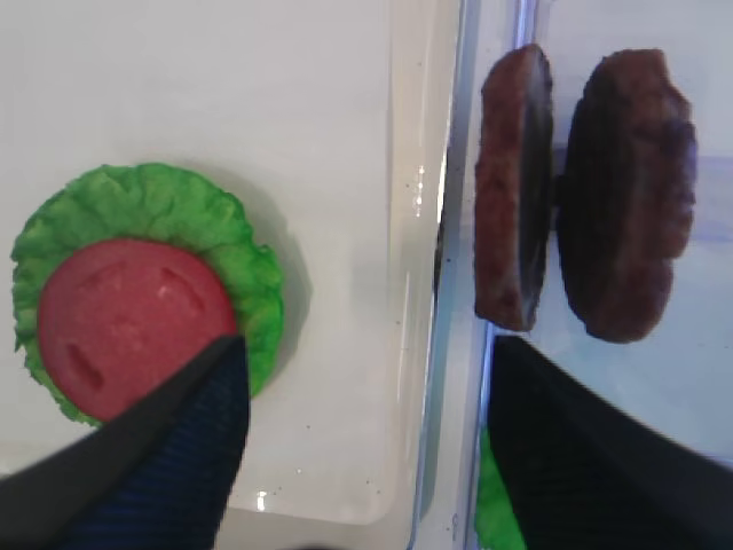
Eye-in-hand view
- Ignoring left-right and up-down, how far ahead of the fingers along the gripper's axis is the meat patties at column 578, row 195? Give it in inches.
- Approximately 3.3 inches
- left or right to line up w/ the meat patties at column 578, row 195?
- Right
